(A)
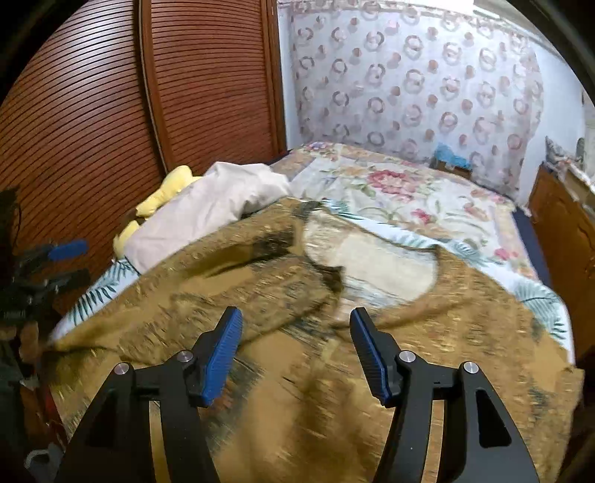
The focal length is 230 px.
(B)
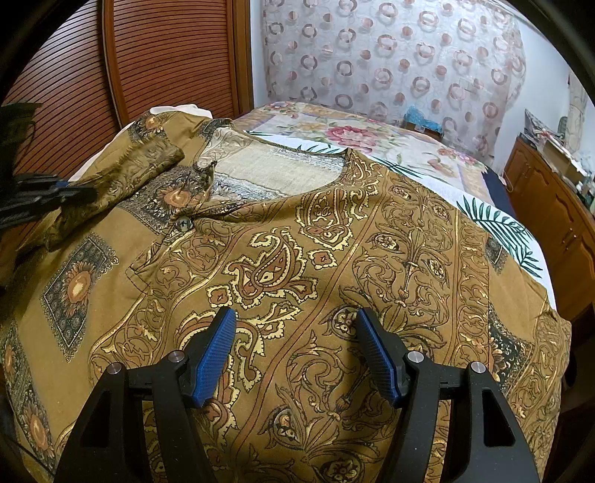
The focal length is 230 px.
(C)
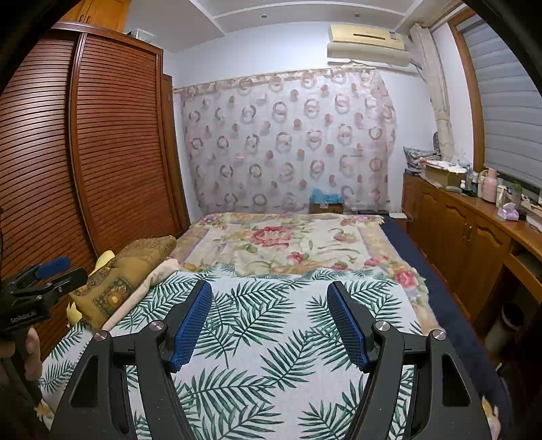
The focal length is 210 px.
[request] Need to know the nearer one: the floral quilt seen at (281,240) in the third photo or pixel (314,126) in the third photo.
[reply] floral quilt seen at (281,240) in the third photo
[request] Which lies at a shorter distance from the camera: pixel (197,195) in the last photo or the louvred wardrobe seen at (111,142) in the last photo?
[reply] louvred wardrobe seen at (111,142) in the last photo
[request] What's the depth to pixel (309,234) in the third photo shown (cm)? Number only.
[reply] 114.3
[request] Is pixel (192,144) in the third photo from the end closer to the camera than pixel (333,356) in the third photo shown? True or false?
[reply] False
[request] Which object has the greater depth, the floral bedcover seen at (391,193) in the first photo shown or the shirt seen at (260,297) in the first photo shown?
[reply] floral bedcover
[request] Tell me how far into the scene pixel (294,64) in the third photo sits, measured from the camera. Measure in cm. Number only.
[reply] 158.2
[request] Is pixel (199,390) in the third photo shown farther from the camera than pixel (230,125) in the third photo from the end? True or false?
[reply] False
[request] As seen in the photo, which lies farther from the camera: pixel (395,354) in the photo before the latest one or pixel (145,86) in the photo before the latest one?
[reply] pixel (145,86) in the photo before the latest one
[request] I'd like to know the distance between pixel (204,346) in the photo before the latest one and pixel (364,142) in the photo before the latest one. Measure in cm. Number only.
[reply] 97.4
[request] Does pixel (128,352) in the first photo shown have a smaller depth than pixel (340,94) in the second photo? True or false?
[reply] True
